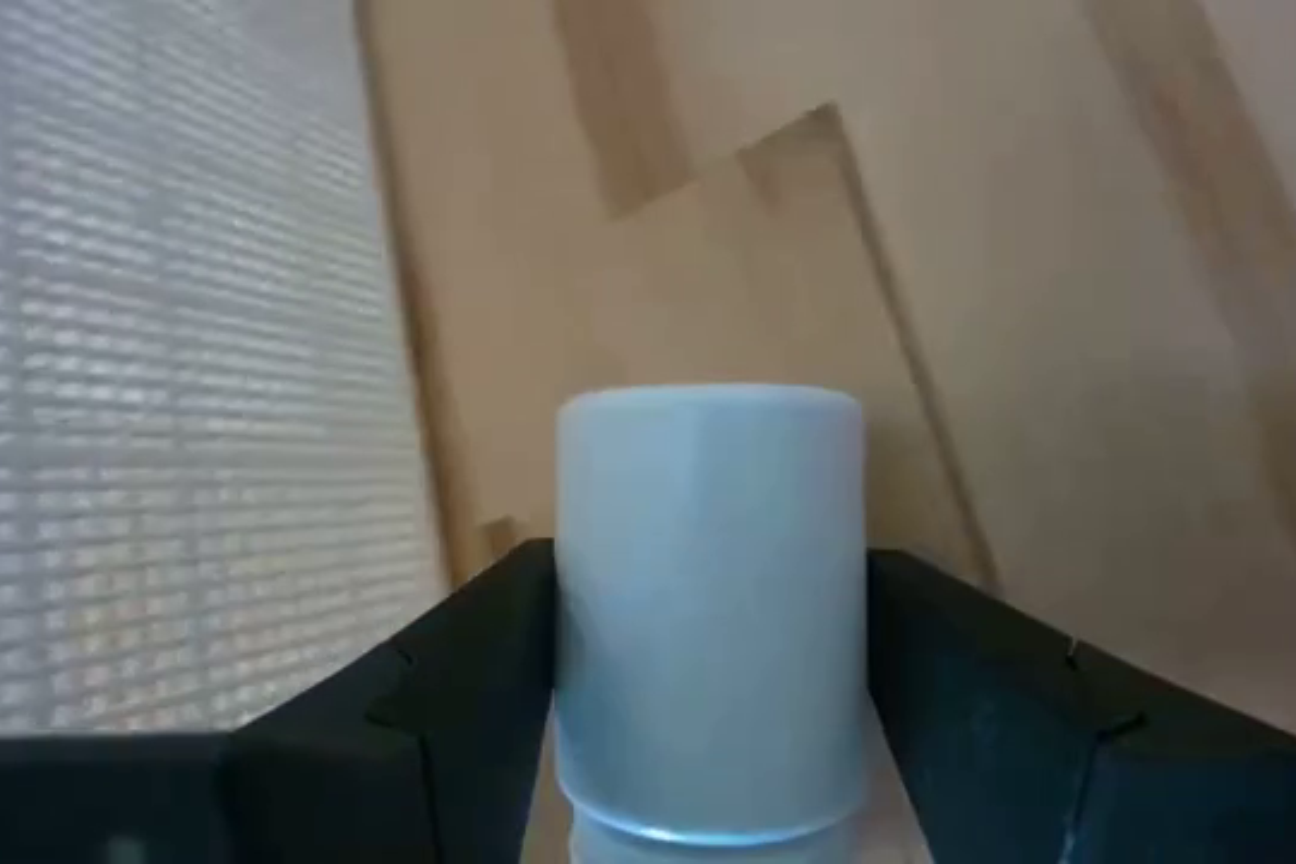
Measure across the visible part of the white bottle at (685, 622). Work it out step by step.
Real size ≈ 3.6 cm
Edges: (560, 622), (862, 622)
Size in pixels = 862 - 560 = 302 px
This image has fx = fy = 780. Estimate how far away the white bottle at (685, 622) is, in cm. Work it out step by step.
Distance from the camera = focal length * real size / size in pixels = 780 * 3.6 / 302 = 9.3 cm
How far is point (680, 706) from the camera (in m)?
0.09
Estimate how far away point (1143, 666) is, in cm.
9.0
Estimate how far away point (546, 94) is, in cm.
14.2
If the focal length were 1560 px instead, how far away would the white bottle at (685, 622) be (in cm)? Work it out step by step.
Distance from the camera = focal length * real size / size in pixels = 1560 * 3.6 / 302 = 18.6 cm
